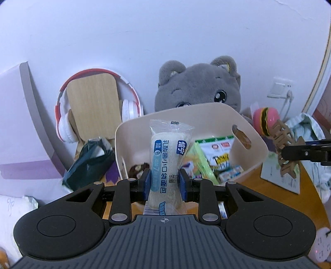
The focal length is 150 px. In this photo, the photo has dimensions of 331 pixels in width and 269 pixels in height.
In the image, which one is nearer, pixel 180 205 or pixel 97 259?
pixel 97 259

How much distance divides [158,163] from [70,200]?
0.078 m

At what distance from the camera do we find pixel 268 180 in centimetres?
35.1

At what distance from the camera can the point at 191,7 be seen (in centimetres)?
26.5

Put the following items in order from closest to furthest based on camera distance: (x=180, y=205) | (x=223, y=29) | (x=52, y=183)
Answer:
(x=180, y=205)
(x=223, y=29)
(x=52, y=183)

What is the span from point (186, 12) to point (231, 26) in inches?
5.31

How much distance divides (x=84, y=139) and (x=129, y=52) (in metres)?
0.249

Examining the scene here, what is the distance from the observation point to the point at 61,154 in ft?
1.423

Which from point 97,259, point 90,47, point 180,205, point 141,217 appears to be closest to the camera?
point 97,259

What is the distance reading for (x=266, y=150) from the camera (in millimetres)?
283

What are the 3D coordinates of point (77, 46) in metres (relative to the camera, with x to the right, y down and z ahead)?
(-0.203, -0.203, 0.262)

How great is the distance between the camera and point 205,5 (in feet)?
0.868

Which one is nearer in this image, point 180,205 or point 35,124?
point 180,205

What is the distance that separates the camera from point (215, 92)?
374mm

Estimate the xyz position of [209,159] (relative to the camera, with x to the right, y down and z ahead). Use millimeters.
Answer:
(87, 47, 316)

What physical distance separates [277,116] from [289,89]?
28.1 cm

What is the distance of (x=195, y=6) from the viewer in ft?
0.868

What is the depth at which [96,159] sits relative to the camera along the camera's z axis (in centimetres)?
31.6

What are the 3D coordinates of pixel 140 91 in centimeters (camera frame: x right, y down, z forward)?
(-7.2, -11.7, 39.3)

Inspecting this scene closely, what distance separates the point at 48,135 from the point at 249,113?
2.071ft

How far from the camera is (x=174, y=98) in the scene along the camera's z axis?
1.179 ft

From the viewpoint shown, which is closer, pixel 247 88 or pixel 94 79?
pixel 94 79

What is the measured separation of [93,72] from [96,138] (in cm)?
16.8
